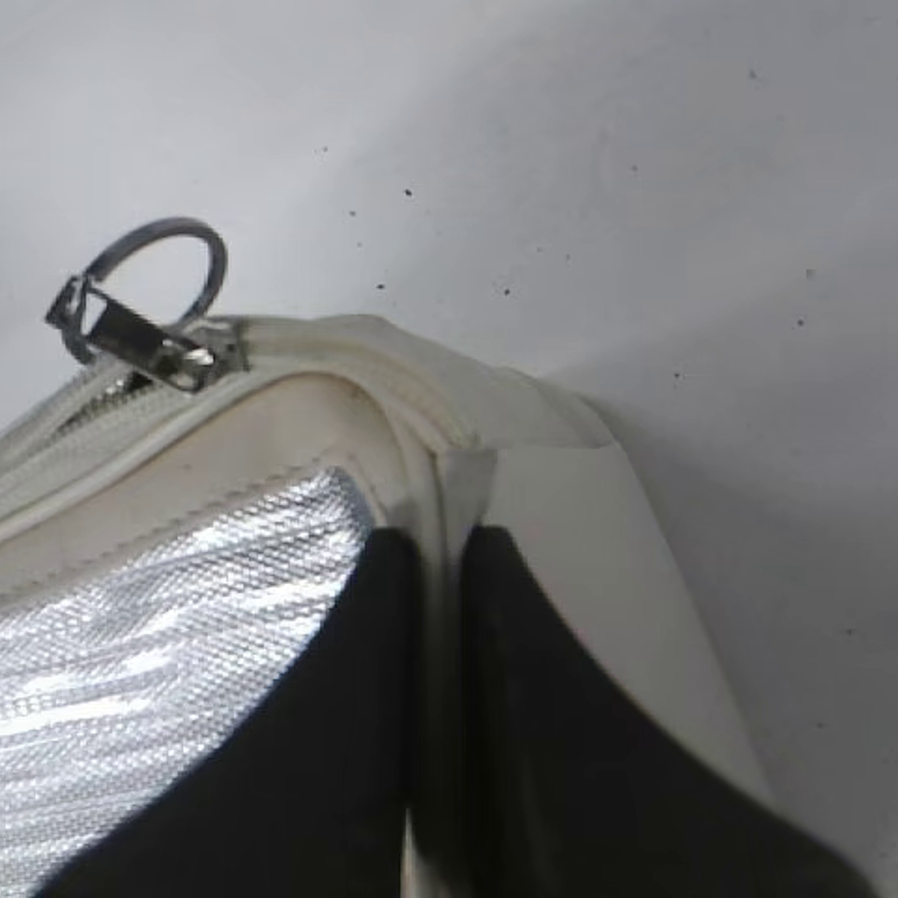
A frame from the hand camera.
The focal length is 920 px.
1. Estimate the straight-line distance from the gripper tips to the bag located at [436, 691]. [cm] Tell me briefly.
approx 2.0 cm
